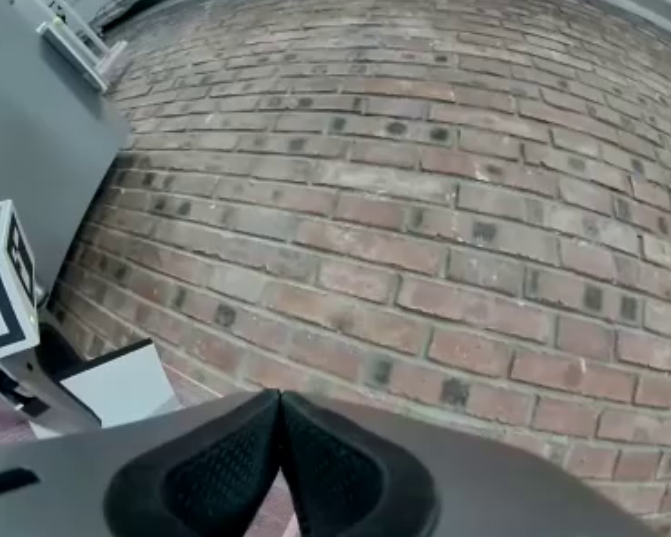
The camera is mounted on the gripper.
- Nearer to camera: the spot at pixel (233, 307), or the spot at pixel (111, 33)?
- the spot at pixel (233, 307)
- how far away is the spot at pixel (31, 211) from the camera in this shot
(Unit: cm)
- 33.1 centimeters
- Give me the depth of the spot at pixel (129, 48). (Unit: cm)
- 86.2 centimeters
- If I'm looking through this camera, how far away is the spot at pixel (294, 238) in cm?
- 44.2 centimeters
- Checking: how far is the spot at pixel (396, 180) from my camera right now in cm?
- 44.8 centimeters
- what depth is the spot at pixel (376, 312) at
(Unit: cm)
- 39.4 centimeters
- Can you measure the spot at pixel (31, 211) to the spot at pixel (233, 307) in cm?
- 47.0 centimeters
